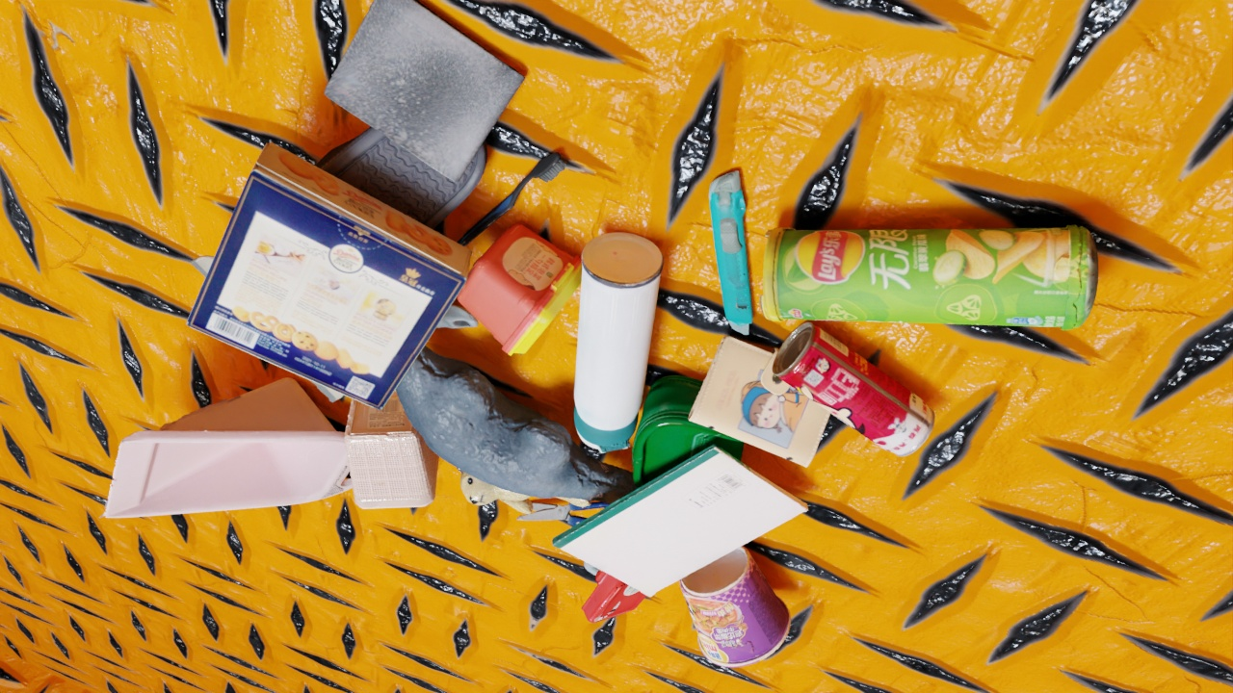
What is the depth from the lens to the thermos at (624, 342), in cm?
79.1
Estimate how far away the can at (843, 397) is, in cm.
73.9
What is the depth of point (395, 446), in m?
0.93
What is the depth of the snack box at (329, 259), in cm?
73.9
